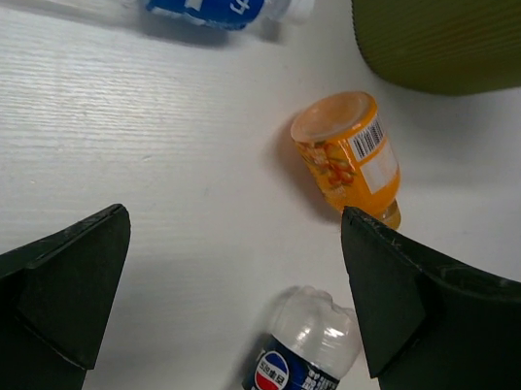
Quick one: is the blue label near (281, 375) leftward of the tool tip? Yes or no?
no
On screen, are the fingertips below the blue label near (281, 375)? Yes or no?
no
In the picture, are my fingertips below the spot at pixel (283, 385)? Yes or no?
no
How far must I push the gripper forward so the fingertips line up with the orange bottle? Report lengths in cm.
9.4
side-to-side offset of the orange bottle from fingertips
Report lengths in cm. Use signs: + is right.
+6.5
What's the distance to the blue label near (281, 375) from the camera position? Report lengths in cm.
25.0
